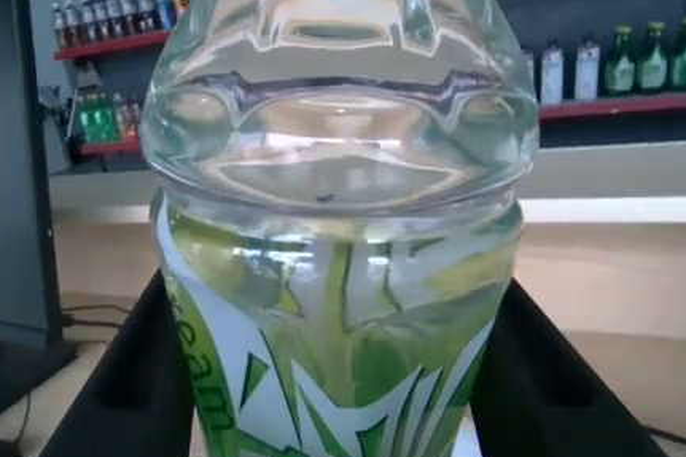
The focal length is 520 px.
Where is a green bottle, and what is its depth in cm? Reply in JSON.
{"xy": [653, 62], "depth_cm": 153.8}
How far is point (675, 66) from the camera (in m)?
1.536
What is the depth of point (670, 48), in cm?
159.0
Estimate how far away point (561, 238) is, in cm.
45.4
